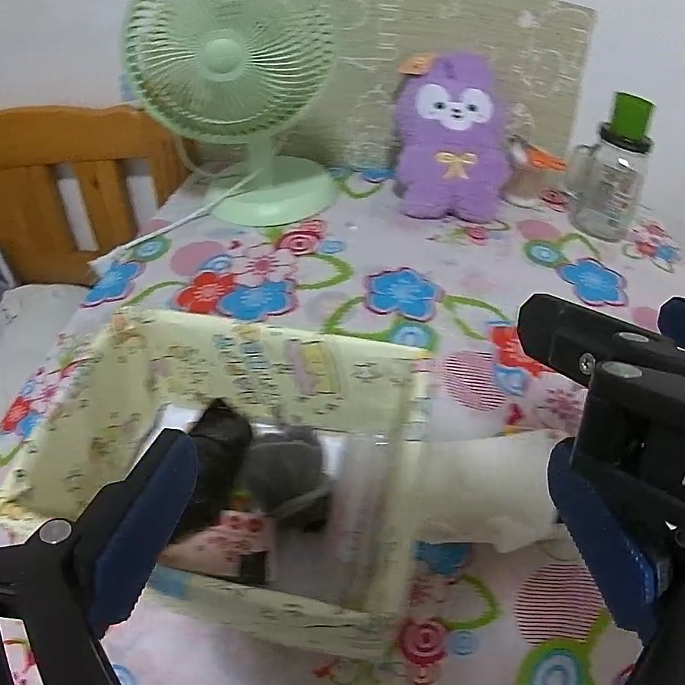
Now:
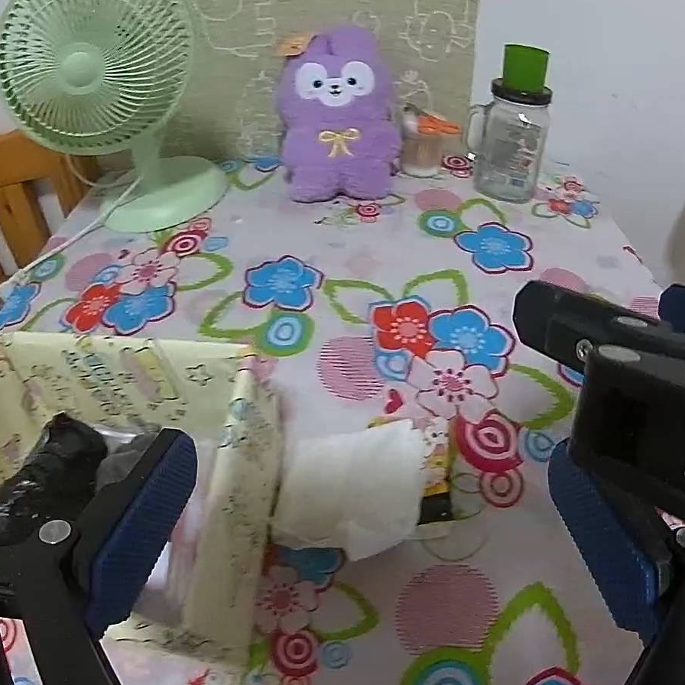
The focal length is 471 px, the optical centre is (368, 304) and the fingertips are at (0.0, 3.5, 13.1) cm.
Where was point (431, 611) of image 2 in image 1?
[546, 605]
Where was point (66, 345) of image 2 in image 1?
[220, 330]
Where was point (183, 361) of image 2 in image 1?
[352, 358]
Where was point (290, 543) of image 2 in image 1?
[429, 537]
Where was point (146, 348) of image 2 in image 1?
[316, 342]
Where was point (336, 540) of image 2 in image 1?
[482, 535]
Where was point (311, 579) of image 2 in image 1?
[442, 573]
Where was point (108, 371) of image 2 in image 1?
[263, 360]
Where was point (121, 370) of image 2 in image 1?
[280, 360]
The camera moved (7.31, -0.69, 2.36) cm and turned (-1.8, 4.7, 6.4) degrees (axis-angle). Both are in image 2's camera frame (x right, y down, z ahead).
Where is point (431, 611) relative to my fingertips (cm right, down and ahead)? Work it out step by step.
Same point in image 1: (546, 605)
Lens distortion: too large to triangulate
Depth by eye ≈ 21.9 cm
Right of the camera ≈ 3.5 cm
Down from the camera ≈ 16.9 cm
From the fingertips = (right, down, depth) − fingertips = (3.5, 16.9, 21.9) − (0.0, 3.5, 13.1) = (3.5, 13.4, 8.8) cm
Between the fingers? no
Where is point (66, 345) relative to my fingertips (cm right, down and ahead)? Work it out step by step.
Same point in image 1: (220, 330)
Lens distortion: too large to triangulate
Depth by eye ≈ 23.7 cm
Right of the camera ≈ -18.0 cm
Down from the camera ≈ 2.4 cm
From the fingertips = (right, down, depth) − fingertips = (-18.0, 2.4, 23.7) − (0.0, 3.5, 13.1) = (-18.0, -1.1, 10.6) cm
Between the fingers? no
